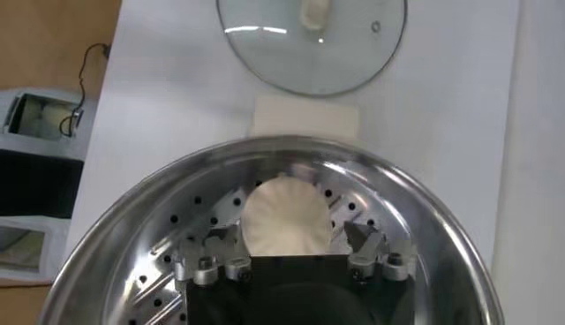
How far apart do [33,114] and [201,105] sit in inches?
34.36

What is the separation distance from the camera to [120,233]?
214mm

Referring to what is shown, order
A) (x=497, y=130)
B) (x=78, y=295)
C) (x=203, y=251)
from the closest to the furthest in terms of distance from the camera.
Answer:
1. (x=203, y=251)
2. (x=78, y=295)
3. (x=497, y=130)

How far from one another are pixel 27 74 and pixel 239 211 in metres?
1.282

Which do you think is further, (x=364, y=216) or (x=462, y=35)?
(x=462, y=35)

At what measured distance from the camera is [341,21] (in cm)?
42.7

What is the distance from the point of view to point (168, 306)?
0.247 metres

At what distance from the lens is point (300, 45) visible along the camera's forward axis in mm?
425

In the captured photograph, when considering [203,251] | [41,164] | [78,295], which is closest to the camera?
[203,251]

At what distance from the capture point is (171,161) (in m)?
0.398

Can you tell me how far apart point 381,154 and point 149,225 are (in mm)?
323

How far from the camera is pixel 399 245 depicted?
17.3 cm

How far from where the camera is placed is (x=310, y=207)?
24.6cm

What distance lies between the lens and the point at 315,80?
424 mm

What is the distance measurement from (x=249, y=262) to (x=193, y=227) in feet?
0.387

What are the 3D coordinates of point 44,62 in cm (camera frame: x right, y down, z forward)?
(-90.4, -39.7, 108.4)

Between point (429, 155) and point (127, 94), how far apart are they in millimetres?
443

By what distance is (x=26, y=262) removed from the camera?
860mm

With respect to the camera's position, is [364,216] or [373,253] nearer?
[373,253]

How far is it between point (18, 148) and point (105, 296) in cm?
85.4

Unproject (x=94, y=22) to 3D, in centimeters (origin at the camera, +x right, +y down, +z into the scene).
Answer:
(-73.6, -56.4, 111.8)

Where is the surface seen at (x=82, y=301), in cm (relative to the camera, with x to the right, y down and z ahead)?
(-13.9, 9.2, 19.9)

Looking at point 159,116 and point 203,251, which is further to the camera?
point 159,116
